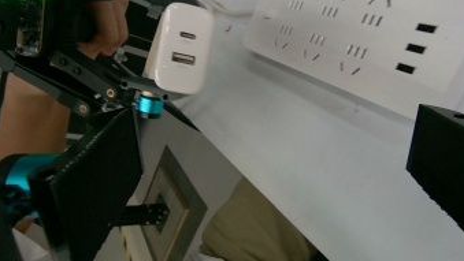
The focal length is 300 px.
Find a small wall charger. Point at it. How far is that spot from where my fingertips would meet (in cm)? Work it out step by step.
Where the fingertips would meet: pixel (267, 141), depth ≈ 11.2 cm
Small wall charger: pixel (177, 60), depth ≈ 16.8 cm
Ahead = object depth - fingertip depth = 16.8 - 11.2 = 5.6 cm
Right of the fingertips ≈ -4.7 cm
Down from the fingertips ≈ -4.2 cm
Total distance = sqrt(ahead^2 + right^2 + down^2) = sqrt(5.6^2 + (-4.7)^2 + (-4.2)^2) = 8.4 cm
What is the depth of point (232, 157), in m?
0.362
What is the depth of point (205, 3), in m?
0.475
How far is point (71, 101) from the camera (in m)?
0.192
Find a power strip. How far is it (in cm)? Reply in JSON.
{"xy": [389, 38], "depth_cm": 20.6}
